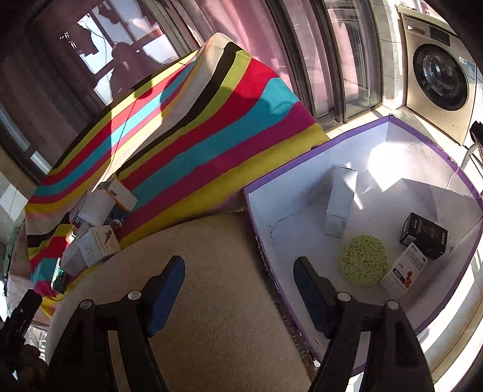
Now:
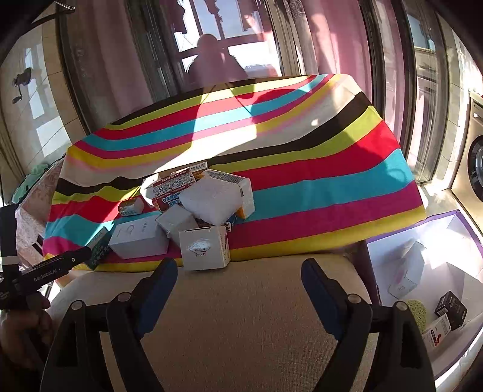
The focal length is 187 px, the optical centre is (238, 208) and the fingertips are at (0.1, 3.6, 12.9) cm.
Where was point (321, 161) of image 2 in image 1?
[200, 128]
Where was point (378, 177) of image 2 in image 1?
[254, 117]
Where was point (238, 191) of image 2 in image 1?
[107, 194]
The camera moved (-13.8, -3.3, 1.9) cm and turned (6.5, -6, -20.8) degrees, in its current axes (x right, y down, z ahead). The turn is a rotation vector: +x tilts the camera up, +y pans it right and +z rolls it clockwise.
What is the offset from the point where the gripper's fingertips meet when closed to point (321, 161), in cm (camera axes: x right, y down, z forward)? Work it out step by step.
Same point in image 1: (200, 128)
Lens distortion: too large to triangulate
Depth: about 30.8 cm
Right of the camera: about 15.2 cm
Down from the camera: about -8.5 cm
From the fingertips = (right, down, depth) - fingertips = (15.2, -8.5, 30.8) - (0.1, 3.6, 12.9) = (15.1, -12.1, 17.9) cm
If I closed now, would that point be between the fingertips? no
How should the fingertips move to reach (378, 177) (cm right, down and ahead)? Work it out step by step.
Same point in image 1: (254, 117)
Lens distortion: too large to triangulate
Depth: about 24.0 cm
Right of the camera: about 23.0 cm
Down from the camera: about -5.1 cm
From the fingertips = (right, down, depth) - fingertips = (23.0, -5.1, 24.0) - (0.1, 3.6, 12.9) = (22.9, -8.7, 11.1) cm
If I closed now, would that point be between the fingertips? no
